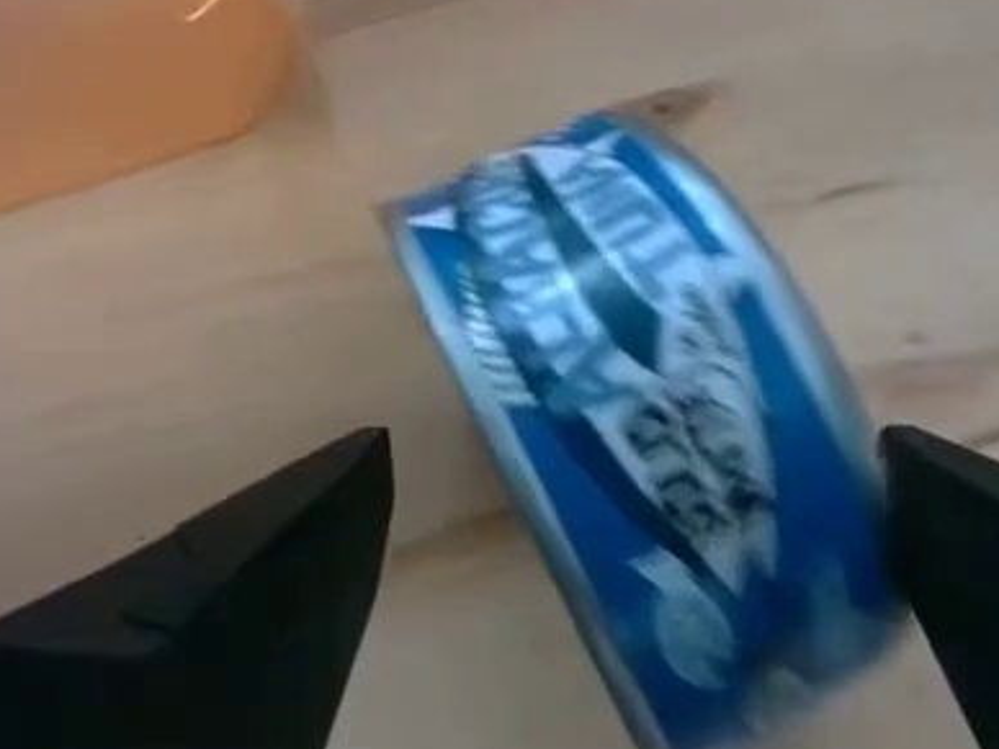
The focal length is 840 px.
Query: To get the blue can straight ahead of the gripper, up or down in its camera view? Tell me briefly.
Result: Go up to aim at the blue can.
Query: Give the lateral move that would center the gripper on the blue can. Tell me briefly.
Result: Maybe 0.003 m left.
